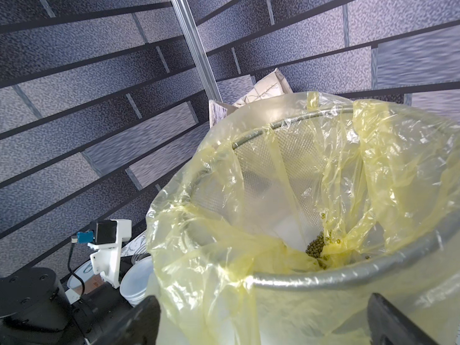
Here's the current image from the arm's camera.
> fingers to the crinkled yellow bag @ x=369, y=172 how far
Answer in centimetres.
20.1 cm.
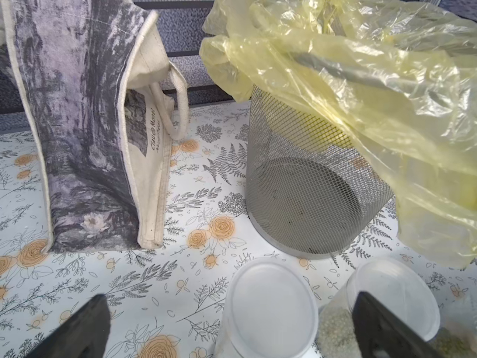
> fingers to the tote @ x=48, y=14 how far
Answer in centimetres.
29.3 cm.
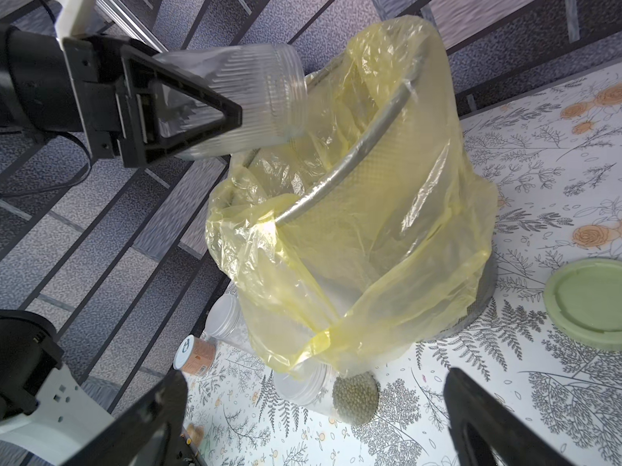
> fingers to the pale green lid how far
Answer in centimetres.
30.7 cm.
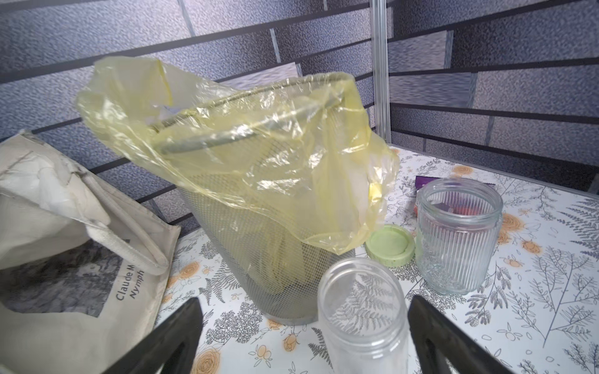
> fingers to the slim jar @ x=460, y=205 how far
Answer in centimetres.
25.6 cm.
